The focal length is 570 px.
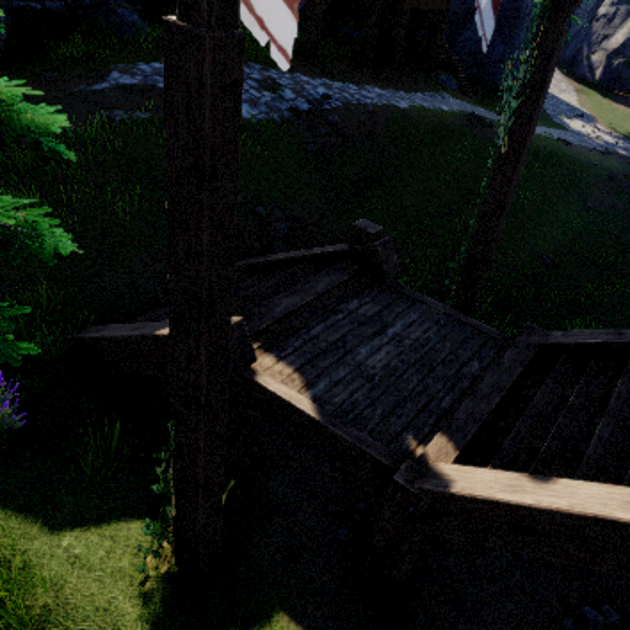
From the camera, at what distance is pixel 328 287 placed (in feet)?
25.0

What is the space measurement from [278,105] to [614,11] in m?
42.5

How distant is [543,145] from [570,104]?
661 inches

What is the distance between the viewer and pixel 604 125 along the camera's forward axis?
3093 cm

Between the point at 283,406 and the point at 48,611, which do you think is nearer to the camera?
the point at 48,611

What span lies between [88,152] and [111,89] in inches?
118

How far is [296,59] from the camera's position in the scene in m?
16.2

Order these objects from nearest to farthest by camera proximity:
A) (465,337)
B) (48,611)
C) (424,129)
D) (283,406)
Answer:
(48,611)
(283,406)
(465,337)
(424,129)

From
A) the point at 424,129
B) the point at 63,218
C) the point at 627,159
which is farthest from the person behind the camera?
the point at 627,159

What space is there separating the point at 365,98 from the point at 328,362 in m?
11.0

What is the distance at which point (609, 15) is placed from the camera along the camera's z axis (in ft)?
141

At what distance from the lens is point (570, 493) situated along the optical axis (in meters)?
4.15

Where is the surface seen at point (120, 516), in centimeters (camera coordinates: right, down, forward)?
(-190, 202, 592)

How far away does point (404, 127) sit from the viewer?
601 inches

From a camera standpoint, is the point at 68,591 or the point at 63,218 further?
the point at 63,218

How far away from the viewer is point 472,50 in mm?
32461

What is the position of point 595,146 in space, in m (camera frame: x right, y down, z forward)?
(13.57, -8.09, 26.15)

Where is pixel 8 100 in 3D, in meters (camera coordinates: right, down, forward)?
(-1.28, -0.91, 2.58)

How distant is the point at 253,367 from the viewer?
621 centimetres

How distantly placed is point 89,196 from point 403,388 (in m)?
6.53

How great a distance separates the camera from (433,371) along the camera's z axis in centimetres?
657

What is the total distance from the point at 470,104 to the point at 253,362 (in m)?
20.4

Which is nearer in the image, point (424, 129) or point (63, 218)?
point (63, 218)
